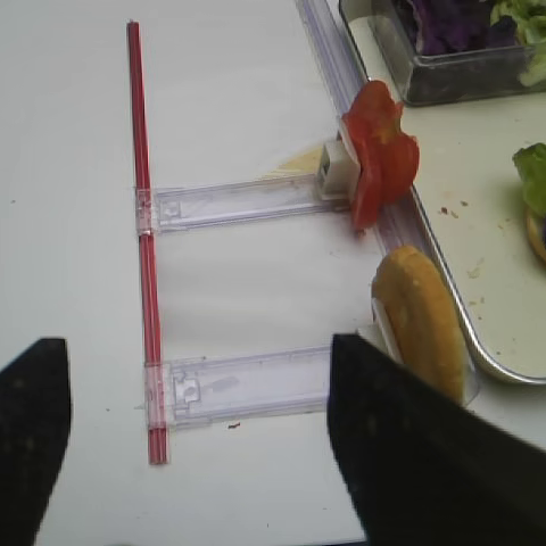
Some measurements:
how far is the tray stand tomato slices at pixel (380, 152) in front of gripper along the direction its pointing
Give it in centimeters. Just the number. 25.7
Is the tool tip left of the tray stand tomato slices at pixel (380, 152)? Yes.
